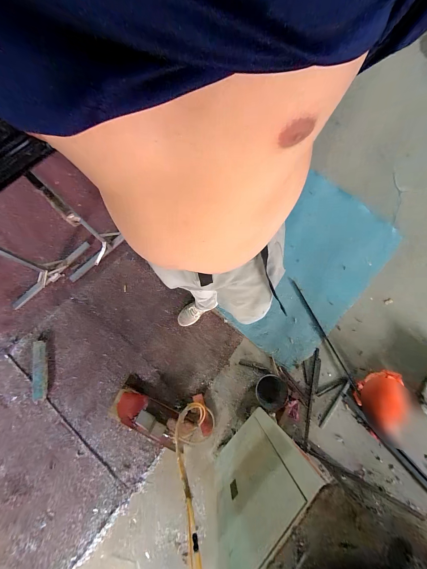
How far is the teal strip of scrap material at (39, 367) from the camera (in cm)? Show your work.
Opposite edges: (39, 340), (39, 401)
Physical size ≈ 36.1 cm
Apparent size = 401 - 340 = 61 px
Focal length ≈ 220 px
Depth = focal length × physical size / apparent size = 220 × 36.1 / 61 = 130.2 cm
